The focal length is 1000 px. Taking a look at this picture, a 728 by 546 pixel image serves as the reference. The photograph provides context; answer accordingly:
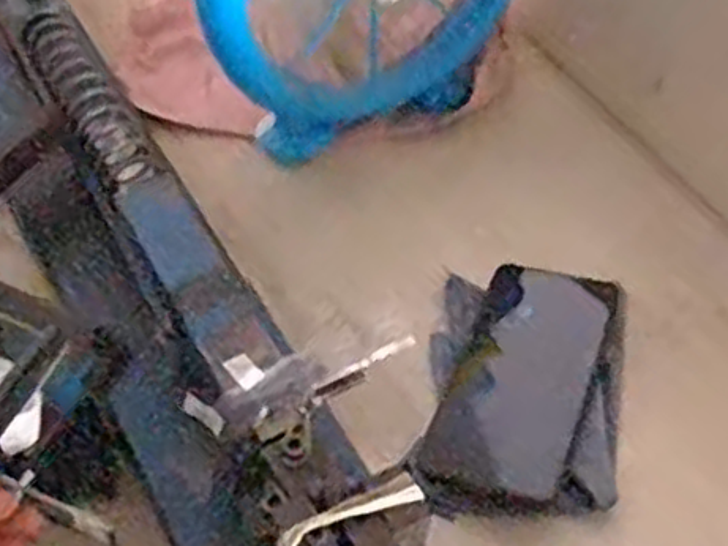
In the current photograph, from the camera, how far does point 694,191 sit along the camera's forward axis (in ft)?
2.318

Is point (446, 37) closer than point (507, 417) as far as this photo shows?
No

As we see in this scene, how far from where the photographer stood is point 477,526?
52.8 centimetres

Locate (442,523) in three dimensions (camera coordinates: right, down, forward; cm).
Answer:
(4.1, 13.1, 52.3)

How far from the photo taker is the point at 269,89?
63.9 cm

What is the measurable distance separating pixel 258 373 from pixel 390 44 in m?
0.463

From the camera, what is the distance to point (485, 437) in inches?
21.84

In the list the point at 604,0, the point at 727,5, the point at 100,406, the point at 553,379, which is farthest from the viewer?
the point at 604,0

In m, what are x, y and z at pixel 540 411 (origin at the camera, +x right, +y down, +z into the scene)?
(0.099, 0.077, 0.561)

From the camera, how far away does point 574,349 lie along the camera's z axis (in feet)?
1.912

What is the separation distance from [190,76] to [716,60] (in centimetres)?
37.6

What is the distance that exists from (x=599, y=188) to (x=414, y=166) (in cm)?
13.0

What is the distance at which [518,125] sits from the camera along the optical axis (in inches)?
28.55

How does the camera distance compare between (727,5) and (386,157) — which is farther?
(386,157)

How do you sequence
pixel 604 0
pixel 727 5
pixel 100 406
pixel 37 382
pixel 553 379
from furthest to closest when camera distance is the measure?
pixel 604 0 → pixel 727 5 → pixel 553 379 → pixel 100 406 → pixel 37 382

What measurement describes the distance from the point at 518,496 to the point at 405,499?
184 millimetres

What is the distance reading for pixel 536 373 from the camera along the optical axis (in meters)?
0.577

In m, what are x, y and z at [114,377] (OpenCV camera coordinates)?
(-0.132, 0.055, 0.522)

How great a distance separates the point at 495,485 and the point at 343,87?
31.7 centimetres

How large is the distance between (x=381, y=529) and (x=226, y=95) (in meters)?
0.478

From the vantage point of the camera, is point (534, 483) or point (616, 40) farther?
point (616, 40)

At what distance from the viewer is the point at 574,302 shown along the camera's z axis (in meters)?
0.597

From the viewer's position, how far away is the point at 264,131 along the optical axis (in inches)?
28.06
